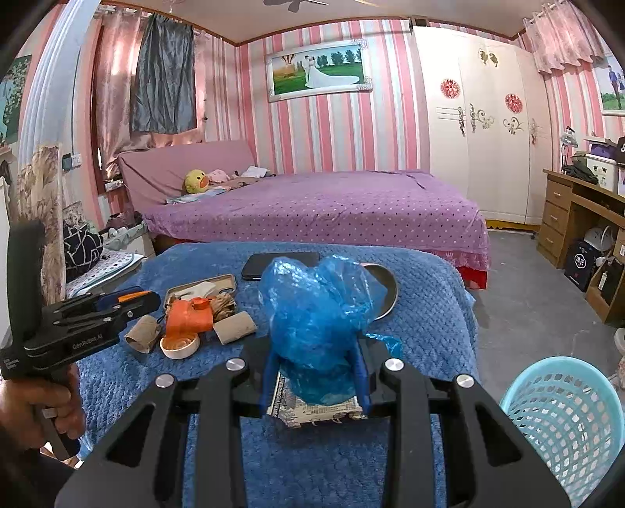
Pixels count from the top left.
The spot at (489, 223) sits 1.98 meters from the camera.
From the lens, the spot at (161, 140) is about 1.60 meters away.
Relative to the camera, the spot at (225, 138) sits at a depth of 2.60 meters.
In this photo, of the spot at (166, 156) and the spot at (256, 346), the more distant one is the spot at (166, 156).
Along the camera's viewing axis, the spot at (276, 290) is 0.10 meters out.
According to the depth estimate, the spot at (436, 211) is 0.91 meters from the camera.
